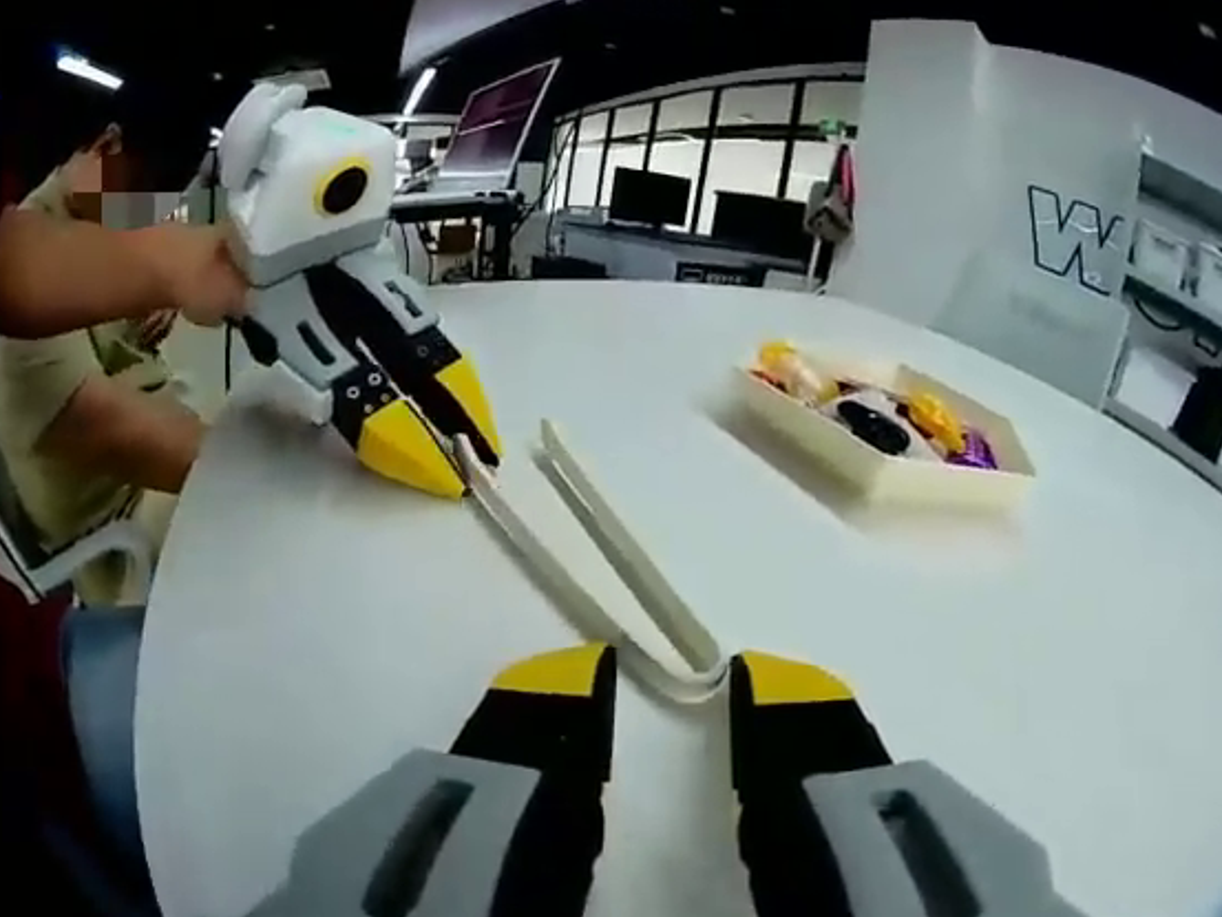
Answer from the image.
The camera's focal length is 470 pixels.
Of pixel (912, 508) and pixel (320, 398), pixel (912, 508) is lower.
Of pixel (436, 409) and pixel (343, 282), pixel (343, 282) is higher.
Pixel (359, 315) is 2.6 inches above the work surface.
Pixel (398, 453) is 0.9 inches above the work surface.
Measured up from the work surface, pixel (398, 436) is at 1.1 inches.
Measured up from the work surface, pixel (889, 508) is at 0.0 inches.
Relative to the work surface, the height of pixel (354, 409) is 1.5 inches.
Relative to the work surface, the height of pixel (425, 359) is 1.9 inches.
